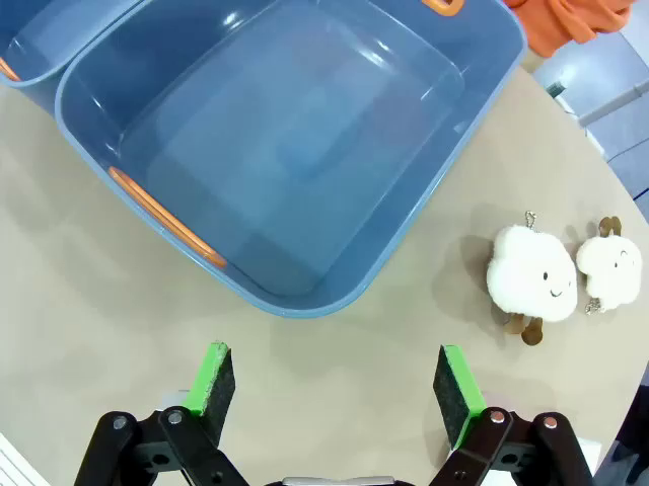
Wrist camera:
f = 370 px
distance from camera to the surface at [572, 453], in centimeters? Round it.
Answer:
around 7cm
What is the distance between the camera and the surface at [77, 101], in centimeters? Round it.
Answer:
around 17cm
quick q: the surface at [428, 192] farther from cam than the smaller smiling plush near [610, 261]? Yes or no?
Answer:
no
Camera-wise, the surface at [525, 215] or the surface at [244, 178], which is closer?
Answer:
the surface at [244, 178]
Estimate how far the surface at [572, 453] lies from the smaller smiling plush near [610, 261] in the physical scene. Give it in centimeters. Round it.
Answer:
around 28cm
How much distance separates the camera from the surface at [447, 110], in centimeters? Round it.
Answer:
around 28cm
